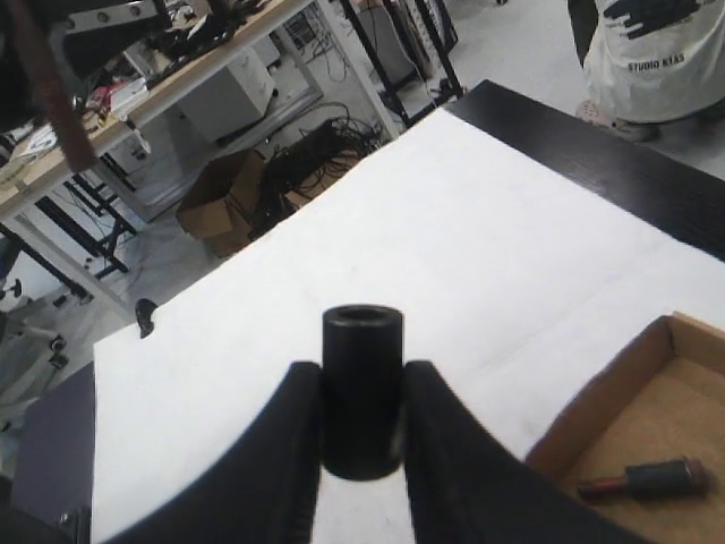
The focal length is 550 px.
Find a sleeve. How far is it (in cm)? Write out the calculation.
Position in the image: (363, 341)
Opposite edges: (363, 305), (363, 481)
Size in the image = 481 - 305 = 176 px
Actual size ≈ 3.5 cm
Depth = focal length * actual size / size in the image = 550 * 3.5 / 176 = 10.9 cm
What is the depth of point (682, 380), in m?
0.379
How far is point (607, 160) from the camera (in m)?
0.567
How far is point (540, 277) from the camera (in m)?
0.503
